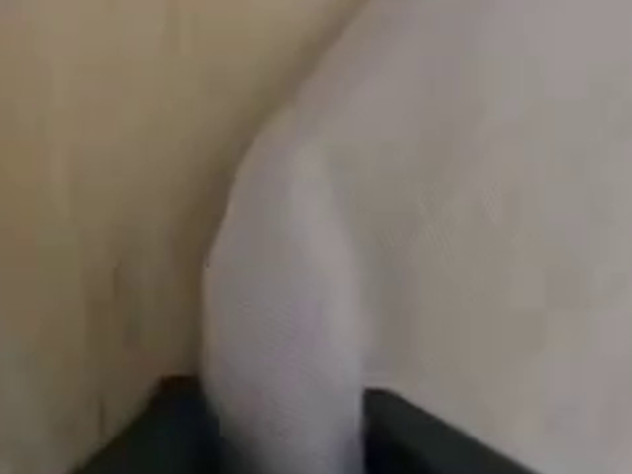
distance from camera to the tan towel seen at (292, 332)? 106 mm.
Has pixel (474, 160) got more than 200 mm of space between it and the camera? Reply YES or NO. NO.
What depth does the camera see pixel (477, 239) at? 120 mm.
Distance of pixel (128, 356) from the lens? 99 mm.
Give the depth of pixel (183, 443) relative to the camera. 86 mm.
